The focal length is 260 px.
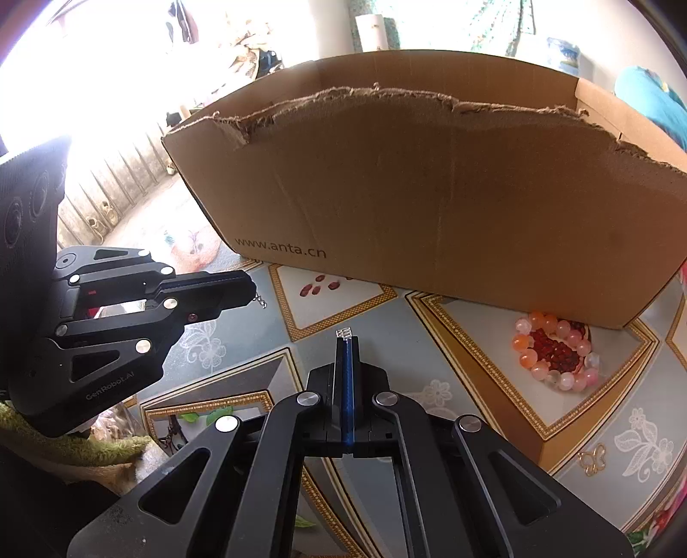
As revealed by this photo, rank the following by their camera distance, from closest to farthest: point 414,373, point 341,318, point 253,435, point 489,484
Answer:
point 489,484 < point 253,435 < point 414,373 < point 341,318

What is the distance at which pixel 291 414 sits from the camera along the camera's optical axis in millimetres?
71

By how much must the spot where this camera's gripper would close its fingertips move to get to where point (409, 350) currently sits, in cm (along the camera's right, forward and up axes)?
(2.9, 0.3, 0.1)

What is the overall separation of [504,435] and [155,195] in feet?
7.717

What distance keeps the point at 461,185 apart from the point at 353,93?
0.160 feet

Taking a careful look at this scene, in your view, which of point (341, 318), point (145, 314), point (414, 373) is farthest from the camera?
point (341, 318)

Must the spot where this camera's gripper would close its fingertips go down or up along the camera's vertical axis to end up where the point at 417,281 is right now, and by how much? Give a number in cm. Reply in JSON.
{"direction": "up", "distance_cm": 3.7}

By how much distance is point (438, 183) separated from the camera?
0.088 metres

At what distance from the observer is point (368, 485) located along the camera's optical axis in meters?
0.094

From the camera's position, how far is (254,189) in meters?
0.124

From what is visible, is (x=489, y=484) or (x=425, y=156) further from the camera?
(x=425, y=156)

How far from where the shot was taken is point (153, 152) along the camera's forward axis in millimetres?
1651

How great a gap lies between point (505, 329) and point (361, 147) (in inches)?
4.62

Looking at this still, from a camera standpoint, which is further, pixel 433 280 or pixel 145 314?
pixel 433 280

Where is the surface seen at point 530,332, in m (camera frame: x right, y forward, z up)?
(0.098, 0.118, -0.027)

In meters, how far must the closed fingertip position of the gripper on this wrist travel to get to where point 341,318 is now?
0.028

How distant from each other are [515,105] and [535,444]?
29.2 cm

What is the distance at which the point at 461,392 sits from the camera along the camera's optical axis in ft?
0.371

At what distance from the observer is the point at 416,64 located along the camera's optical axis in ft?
0.648

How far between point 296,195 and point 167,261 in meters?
0.188

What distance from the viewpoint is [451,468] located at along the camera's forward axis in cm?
5.9

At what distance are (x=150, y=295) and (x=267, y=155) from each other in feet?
0.300

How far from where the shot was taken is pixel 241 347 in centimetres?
15.0

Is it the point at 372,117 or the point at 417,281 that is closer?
the point at 372,117

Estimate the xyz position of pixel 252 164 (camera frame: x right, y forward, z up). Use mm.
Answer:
(-47, 110, 56)

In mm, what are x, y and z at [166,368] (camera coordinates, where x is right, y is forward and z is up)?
(-133, 149, -63)

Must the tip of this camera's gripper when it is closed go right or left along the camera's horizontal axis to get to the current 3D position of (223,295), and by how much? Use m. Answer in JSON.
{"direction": "left", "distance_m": 0.068}
